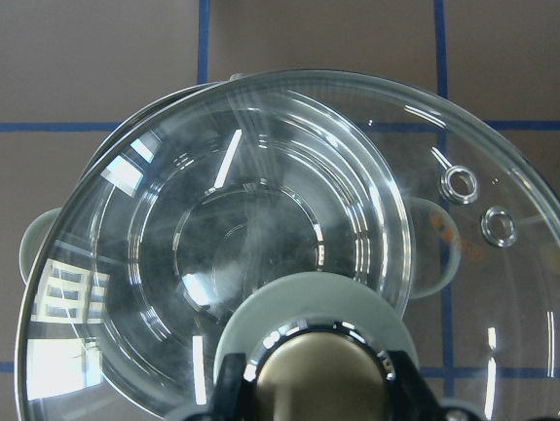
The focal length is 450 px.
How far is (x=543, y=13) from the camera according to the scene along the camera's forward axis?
0.447 metres

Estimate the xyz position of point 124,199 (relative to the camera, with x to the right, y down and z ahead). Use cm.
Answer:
(-7.3, -0.5, 21.1)

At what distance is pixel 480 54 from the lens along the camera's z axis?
44.5cm

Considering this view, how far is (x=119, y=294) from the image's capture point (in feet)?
0.710

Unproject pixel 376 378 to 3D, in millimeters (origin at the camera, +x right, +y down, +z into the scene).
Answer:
(28, 49, 131)

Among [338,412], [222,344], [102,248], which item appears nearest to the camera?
[338,412]

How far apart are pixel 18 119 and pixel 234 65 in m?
0.225

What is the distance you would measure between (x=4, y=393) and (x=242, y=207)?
0.362 meters

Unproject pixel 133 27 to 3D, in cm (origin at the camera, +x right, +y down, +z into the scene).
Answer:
(-15.0, -18.7, 46.0)

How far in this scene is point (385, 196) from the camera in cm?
22.1

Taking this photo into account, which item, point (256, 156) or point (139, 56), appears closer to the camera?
point (256, 156)

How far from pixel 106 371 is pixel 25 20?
41.4 cm

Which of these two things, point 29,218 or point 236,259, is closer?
point 236,259

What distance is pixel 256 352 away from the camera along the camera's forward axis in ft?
0.459

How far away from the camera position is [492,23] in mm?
448

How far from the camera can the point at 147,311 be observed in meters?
0.223

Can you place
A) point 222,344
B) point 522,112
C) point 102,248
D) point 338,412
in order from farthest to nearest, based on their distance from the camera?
point 522,112 > point 102,248 > point 222,344 > point 338,412

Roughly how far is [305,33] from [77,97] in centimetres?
23.9

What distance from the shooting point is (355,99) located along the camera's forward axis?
206 mm

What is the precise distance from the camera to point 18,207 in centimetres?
44.6

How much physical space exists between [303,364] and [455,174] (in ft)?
0.436

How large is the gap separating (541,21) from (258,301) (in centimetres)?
45.2

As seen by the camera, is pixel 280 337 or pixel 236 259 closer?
pixel 280 337
